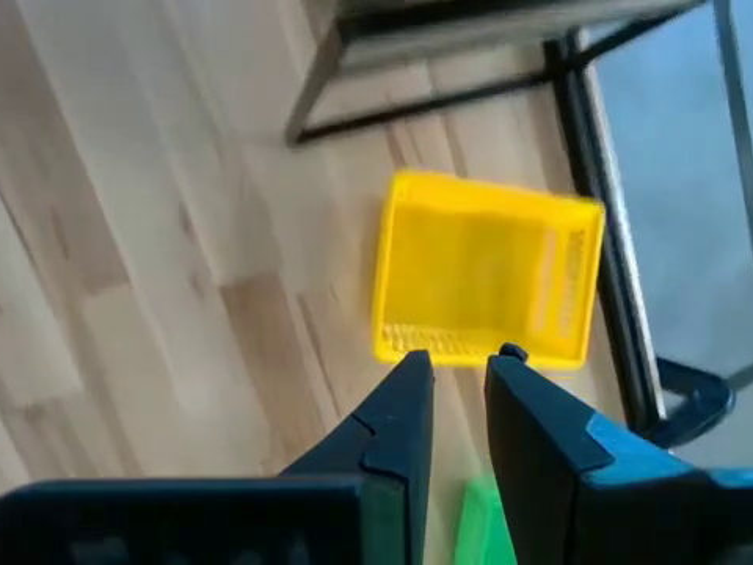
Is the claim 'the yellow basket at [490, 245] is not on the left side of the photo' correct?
Yes.
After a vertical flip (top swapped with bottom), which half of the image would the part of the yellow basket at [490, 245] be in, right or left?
Right.
